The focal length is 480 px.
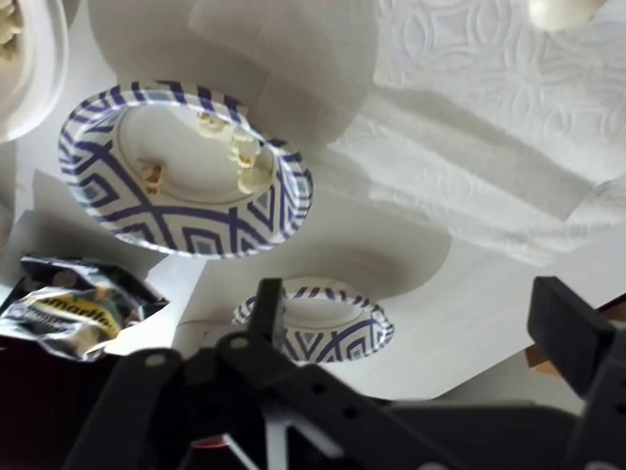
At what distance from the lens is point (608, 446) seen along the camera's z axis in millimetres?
73

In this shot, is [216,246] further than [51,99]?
Yes

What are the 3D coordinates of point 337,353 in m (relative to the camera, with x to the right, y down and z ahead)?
(0.025, 0.119, 0.478)

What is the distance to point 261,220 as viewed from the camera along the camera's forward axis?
1.076 ft

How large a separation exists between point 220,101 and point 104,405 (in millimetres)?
183

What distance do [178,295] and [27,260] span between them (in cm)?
13.0

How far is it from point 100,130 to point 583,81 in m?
0.274

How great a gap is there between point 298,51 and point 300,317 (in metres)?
0.283

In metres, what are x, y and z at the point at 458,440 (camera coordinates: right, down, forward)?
(0.026, 0.037, 0.086)

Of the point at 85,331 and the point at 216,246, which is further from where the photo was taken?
the point at 85,331

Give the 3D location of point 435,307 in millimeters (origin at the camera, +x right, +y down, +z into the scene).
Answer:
(118, 70, 459)

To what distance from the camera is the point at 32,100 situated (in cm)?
26.8

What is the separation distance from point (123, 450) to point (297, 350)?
0.406 metres

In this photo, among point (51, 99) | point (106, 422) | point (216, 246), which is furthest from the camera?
point (216, 246)

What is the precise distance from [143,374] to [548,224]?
0.330 m

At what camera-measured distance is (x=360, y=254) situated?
396 millimetres

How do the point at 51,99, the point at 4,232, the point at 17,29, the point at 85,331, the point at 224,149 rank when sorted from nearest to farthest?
the point at 17,29 → the point at 51,99 → the point at 224,149 → the point at 4,232 → the point at 85,331

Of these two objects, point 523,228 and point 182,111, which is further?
point 523,228

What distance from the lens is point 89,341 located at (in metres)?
0.484

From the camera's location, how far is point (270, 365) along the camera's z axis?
0.342 feet

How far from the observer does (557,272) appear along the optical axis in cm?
40.5

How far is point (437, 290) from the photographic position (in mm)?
435

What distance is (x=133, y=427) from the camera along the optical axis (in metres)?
0.088
